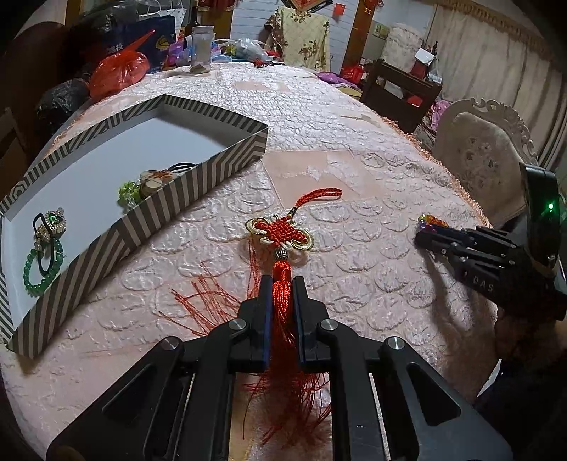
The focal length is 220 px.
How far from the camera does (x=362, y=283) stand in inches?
6.24

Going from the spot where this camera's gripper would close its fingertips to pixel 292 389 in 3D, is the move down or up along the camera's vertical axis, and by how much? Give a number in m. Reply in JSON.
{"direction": "down", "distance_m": 0.055}

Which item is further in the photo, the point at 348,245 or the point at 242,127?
the point at 242,127

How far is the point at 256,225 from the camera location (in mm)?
166

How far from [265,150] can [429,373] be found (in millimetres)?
262

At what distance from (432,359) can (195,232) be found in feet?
0.720

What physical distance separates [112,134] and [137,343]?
305mm

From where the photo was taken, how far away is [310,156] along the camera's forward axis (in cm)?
25.9

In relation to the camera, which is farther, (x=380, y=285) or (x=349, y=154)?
(x=349, y=154)

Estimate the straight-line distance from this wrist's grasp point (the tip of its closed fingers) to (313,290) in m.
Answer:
0.032

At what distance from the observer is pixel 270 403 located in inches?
3.80

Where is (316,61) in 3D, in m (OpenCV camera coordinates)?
(0.501, -2.366, 2.324)

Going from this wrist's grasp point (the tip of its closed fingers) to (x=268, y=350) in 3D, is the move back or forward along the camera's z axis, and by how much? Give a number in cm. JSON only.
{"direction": "back", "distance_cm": 6.1}

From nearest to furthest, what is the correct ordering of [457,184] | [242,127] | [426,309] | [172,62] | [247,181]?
[426,309] < [247,181] < [242,127] < [457,184] < [172,62]

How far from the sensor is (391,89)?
2639 millimetres

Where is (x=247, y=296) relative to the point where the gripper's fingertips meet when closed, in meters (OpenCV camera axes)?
(-0.022, 0.009, 0.010)

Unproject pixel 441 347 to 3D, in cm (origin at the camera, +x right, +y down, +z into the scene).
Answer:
(13.6, 9.7, 12.6)

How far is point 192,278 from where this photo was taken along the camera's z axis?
5.57 inches

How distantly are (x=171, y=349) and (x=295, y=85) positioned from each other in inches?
25.28

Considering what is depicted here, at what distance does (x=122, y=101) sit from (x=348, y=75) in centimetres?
340.7

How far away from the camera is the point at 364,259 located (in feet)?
0.572

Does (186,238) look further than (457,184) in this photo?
No

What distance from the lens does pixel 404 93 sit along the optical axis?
2.571 m

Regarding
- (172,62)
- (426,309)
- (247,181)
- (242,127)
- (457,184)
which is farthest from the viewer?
(172,62)

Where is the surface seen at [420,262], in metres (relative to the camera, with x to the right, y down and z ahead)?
(0.138, 0.030, 0.181)

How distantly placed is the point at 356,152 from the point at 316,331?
28.0 cm

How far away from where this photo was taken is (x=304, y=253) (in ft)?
0.552
